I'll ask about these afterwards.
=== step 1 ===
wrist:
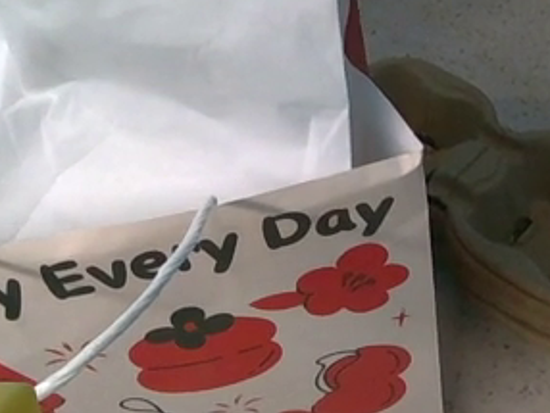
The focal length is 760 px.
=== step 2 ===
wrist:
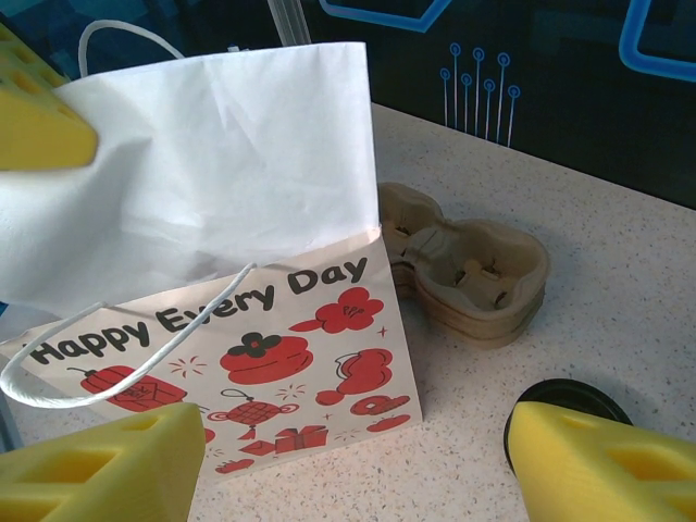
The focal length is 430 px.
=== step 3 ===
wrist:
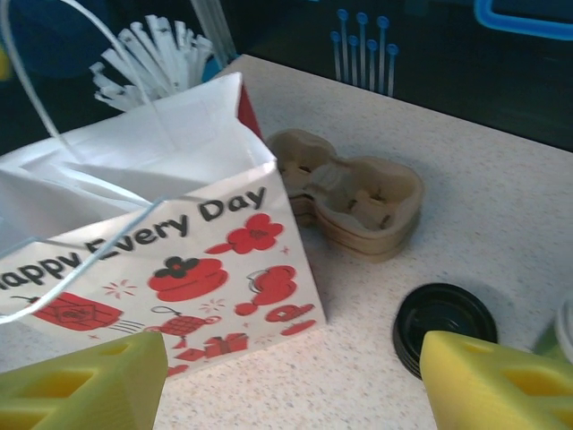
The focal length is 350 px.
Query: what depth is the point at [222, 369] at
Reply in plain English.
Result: Somewhere near 40.1cm.
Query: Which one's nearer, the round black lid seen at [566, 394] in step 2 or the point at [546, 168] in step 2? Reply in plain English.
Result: The round black lid seen at [566, 394] in step 2 is the nearer one.
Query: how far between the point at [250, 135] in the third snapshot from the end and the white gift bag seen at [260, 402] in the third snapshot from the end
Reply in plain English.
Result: Approximately 13.6cm.
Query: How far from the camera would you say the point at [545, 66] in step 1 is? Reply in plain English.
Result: Estimated at 59.2cm.
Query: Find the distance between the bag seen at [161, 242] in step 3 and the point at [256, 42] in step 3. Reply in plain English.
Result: About 66.4cm apart.
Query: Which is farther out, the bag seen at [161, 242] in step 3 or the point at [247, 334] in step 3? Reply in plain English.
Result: That would be the point at [247, 334] in step 3.
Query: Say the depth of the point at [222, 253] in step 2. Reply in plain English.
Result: Looks like 21.1cm.
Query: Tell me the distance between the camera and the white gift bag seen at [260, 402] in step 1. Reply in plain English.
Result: I'd estimate 32.1cm.
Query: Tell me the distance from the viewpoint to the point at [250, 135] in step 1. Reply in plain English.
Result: Around 23.2cm.
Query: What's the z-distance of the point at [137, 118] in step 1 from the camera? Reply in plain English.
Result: The point at [137, 118] in step 1 sits about 23.5cm away.
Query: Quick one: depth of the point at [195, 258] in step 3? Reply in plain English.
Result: Roughly 24.3cm.
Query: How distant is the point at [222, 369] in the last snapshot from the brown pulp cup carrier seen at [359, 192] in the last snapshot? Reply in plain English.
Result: Close to 26.4cm.
